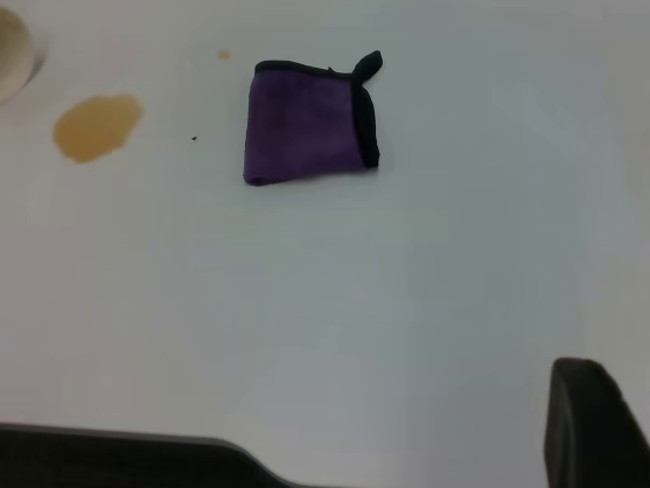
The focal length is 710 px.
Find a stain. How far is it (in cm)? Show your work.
Location: (96, 126)
Opposite edges: (56, 146), (142, 103)
Size in pixels = sqrt((142 - 56)^2 + (146 - 103)^2) = 96 px
True size ≈ 7.6 cm
Depth = focal length * true size / size in pixels = 710 * 7.6 / 96 = 56.2 cm
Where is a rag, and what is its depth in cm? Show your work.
Location: (307, 139)
Opposite edges: (248, 124), (373, 113)
Size in pixels = sqrt((373 - 248)^2 + (124 - 113)^2) = 125 px
True size ≈ 10.3 cm
Depth = focal length * true size / size in pixels = 710 * 10.3 / 125 = 58.5 cm
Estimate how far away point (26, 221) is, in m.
0.544
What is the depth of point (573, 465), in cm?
8.8
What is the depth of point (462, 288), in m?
0.514
